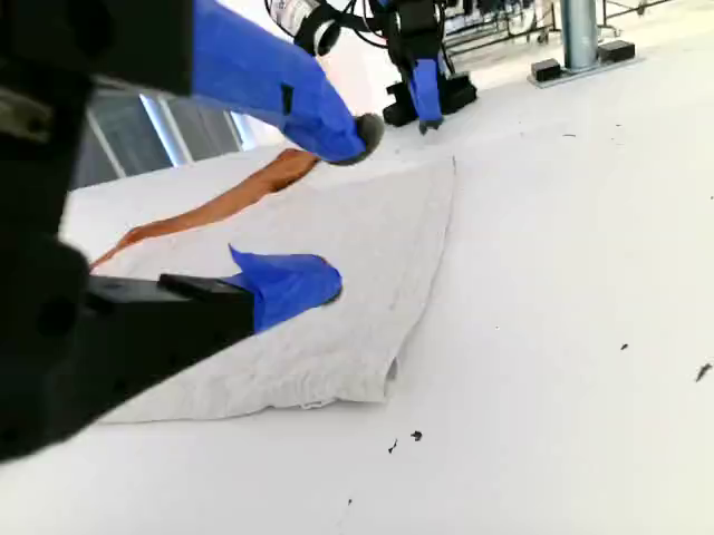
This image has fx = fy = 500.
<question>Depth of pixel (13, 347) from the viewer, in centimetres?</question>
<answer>Close to 6.4cm.</answer>
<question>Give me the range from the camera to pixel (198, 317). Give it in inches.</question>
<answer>Close to 3.6in.</answer>
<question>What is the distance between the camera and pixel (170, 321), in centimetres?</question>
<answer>8.7cm.</answer>
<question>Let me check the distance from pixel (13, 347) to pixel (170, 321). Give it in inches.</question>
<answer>1.0in</answer>
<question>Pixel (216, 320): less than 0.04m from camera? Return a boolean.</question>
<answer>False</answer>
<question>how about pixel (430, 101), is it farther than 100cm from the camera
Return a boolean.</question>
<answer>False</answer>
